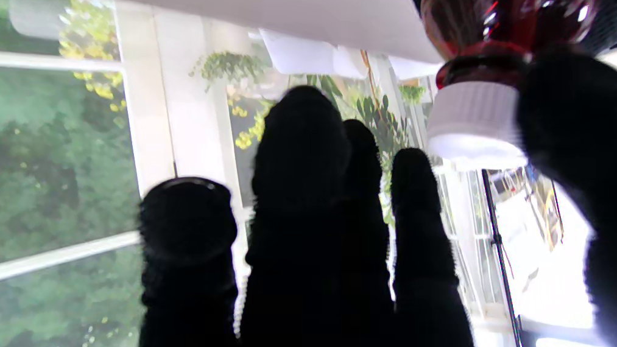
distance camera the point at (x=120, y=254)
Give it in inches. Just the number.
16.1
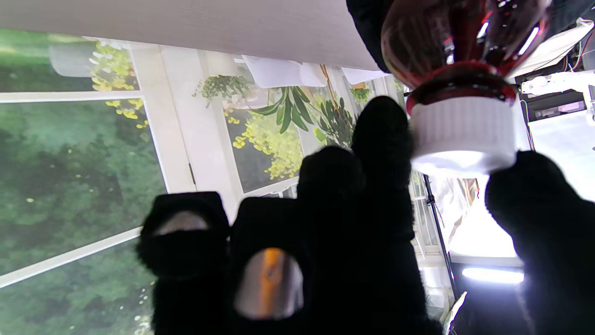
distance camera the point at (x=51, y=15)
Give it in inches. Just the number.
11.8
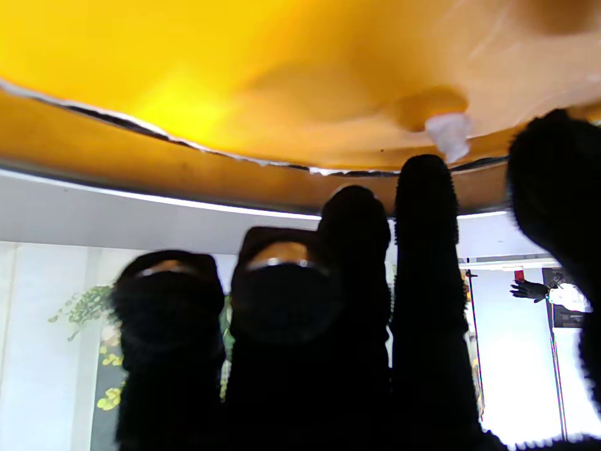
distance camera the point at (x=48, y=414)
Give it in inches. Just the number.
15.0
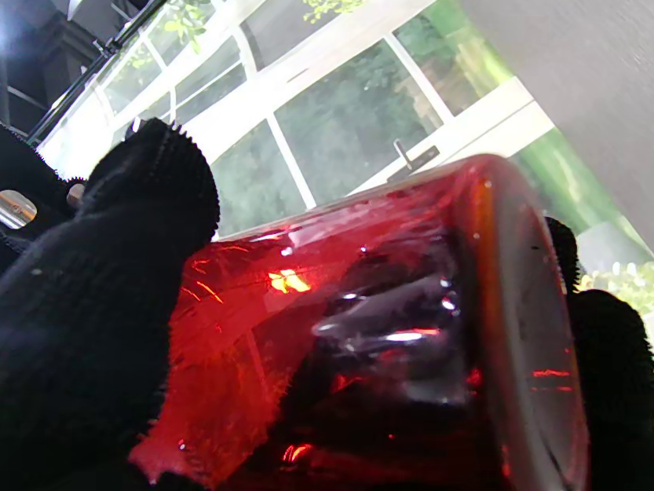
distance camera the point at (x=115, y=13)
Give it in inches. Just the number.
151.5
